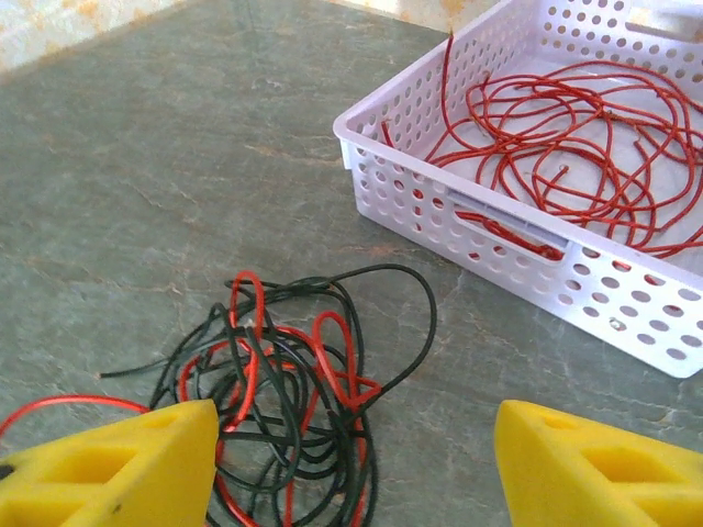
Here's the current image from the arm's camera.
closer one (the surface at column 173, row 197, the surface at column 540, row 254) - the surface at column 540, row 254
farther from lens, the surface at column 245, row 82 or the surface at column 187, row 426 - the surface at column 245, row 82
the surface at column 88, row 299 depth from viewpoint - 30.2 cm
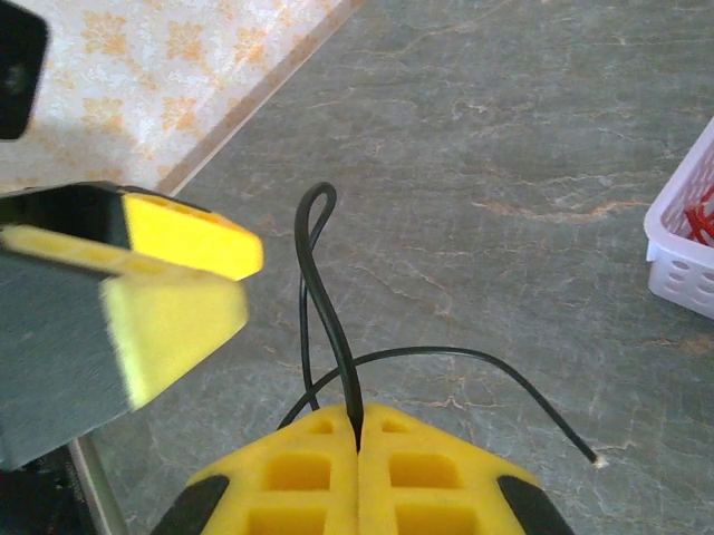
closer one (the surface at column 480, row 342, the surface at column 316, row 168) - the surface at column 480, row 342
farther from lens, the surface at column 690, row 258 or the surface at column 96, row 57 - the surface at column 96, row 57
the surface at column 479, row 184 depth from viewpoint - 38.2 cm
